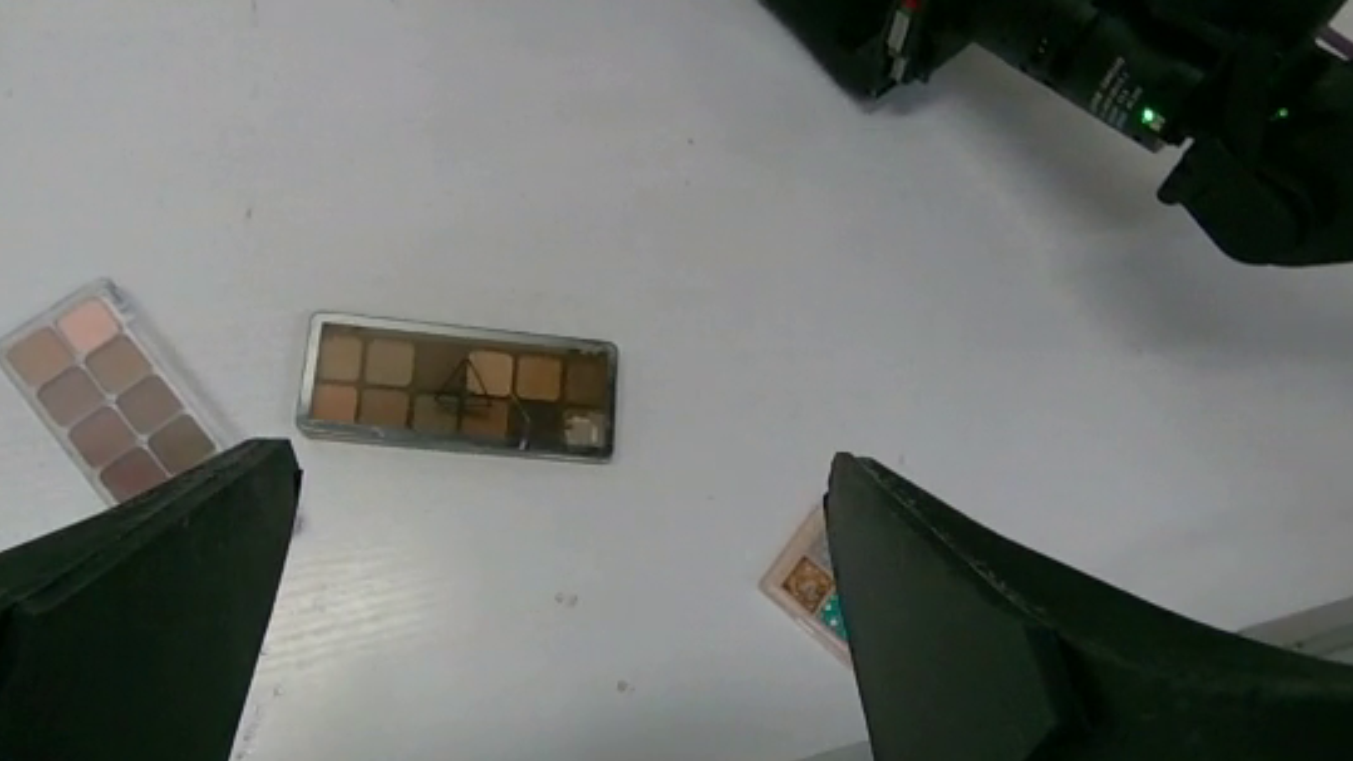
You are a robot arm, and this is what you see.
(1) With scissors working up from the picture's bottom, which of the square multicolour palette located at x=799, y=581 or the pink-toned palette located at x=89, y=367 do they reach first?
Solution: the square multicolour palette
(2) If a divider were set up midway between the square multicolour palette located at x=799, y=581 and the pink-toned palette located at x=89, y=367, which compartment would the pink-toned palette located at x=89, y=367 end up in, from the camera's view: left or right?
Solution: left
(3) With the camera turning leftward, would whatever is at the centre of the current view leave the shot earlier or later than the brown eyeshadow palette located at x=385, y=380?
Solution: earlier
(4) If this photo were mirrored left-to-right, would the brown eyeshadow palette located at x=385, y=380 then appear to the left of the pink-toned palette located at x=89, y=367?
Solution: yes
